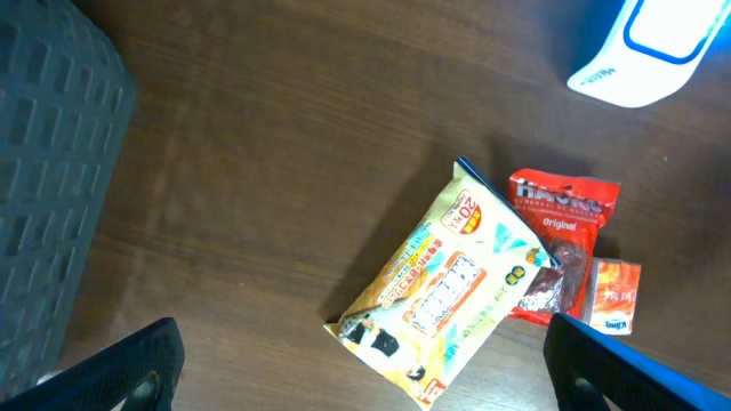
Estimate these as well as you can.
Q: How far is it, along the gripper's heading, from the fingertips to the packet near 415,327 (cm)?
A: 19.0 cm
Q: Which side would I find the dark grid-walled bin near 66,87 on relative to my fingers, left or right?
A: left
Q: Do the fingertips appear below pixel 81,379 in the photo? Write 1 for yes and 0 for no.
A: 0
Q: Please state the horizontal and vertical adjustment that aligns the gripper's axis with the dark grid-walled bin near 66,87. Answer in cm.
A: left by 19.3 cm, then up by 3.7 cm
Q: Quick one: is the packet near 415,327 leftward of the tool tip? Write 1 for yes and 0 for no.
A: 0
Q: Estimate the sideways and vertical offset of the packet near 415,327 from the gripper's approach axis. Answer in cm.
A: right by 4.6 cm, then down by 18.1 cm
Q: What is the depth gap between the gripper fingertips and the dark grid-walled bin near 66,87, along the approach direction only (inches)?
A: 6.9 in
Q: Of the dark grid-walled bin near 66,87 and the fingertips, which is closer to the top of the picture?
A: the dark grid-walled bin near 66,87
